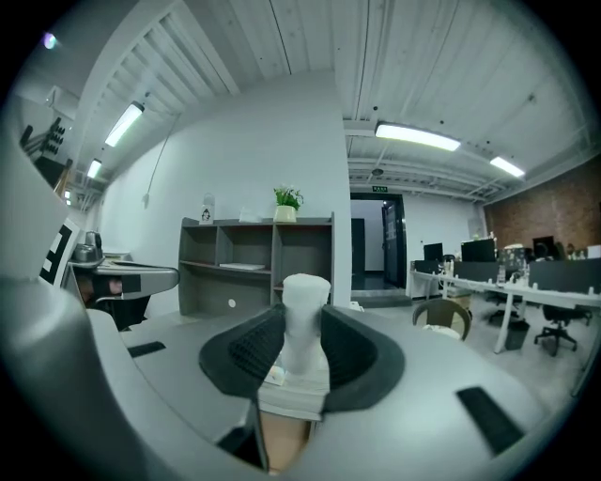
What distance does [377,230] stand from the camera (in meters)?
3.434

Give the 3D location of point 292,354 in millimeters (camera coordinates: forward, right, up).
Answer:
(108, -11, -105)

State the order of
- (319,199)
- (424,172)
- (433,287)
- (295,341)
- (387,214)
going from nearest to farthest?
(295,341), (319,199), (424,172), (433,287), (387,214)

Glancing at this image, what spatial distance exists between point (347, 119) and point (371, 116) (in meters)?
0.298

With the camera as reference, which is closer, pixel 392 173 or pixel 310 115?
pixel 310 115

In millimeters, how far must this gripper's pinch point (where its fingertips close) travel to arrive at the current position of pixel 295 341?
35

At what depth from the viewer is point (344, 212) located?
67.2 cm

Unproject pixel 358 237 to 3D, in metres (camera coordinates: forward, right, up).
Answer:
(3.514, 1.379, 0.052)

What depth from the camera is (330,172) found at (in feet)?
2.314

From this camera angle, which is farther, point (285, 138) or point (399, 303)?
point (399, 303)

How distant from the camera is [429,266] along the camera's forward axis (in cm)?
204.1

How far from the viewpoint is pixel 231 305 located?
708mm

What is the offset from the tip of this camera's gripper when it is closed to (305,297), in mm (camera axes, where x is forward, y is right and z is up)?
(0, 8, 8)

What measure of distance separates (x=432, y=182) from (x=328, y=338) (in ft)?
12.410

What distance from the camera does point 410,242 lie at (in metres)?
2.723

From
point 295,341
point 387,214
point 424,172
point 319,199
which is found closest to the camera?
point 295,341

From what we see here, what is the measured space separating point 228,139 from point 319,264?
106.1cm

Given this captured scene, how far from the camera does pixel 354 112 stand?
1.312 metres

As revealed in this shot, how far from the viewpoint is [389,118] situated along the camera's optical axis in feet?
4.259

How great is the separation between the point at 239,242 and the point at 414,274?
335.2 centimetres

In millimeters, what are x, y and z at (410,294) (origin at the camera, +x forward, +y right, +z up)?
(2538, 2295, -1194)

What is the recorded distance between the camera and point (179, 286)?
64.6 centimetres

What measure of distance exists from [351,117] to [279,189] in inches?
66.42

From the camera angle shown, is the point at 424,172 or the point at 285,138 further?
the point at 424,172

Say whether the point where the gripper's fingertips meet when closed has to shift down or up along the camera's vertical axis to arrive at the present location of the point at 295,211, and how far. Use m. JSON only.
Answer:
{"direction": "up", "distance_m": 0.173}

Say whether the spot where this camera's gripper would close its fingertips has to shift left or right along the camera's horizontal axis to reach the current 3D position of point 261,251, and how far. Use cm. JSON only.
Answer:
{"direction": "left", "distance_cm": 21.2}

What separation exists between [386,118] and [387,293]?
3.101m
